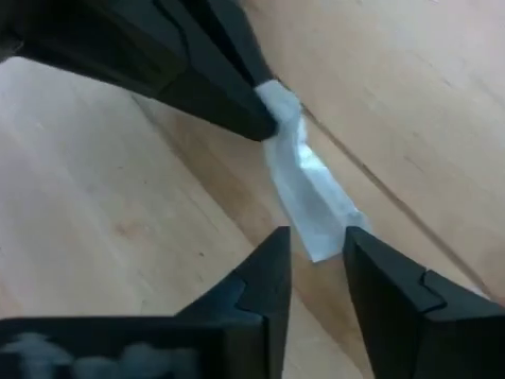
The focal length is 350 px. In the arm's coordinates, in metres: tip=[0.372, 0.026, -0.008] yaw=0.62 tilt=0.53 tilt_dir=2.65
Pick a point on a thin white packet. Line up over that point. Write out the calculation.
Thin white packet: at (321, 210)
Spot straight below the gripper: (328, 245)
Error right in the picture ≈ -0.002 m
Error up in the picture ≈ 0.011 m
Picture right, in the arm's axes = (cos(yaw), sin(yaw)) = (cos(0.62), sin(0.62)) = (0.814, 0.581)
Picture up, in the arm's axes = (-sin(yaw), cos(yaw)) = (-0.581, 0.814)
Move = error right × picture right + error up × picture up = -0.002 × (0.814, 0.581) + 0.011 × (-0.581, 0.814) = (-0.008, 0.008) m
New position = tip + move = (0.372, 0.026) + (-0.008, 0.008) = (0.364, 0.034) m
Distance to move = √((-0.008)² + 0.008²) = 0.011 m
Lined up before moving (within 0.02 m)? 0.011 < 0.02, so yes
